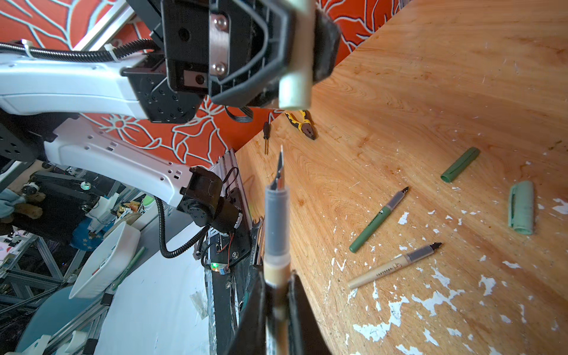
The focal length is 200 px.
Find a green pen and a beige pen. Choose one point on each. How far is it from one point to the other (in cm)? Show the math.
Green pen: pixel (377, 219), depth ≈ 29.0 cm
Beige pen: pixel (277, 215), depth ≈ 7.8 cm
Difference in the image plane ≈ 15.5 cm
Depth difference = 29.0 − 7.8 = 21.2 cm
Total distance = √(difference in the image plane² + depth difference²) = √(15.5² + 21.2²) = 26.3 cm
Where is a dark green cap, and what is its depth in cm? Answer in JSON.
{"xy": [460, 164], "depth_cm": 26.9}
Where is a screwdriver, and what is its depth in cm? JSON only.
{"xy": [265, 135], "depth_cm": 61.9}
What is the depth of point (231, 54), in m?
0.111
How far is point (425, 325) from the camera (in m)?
0.211
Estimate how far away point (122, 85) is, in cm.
21.0
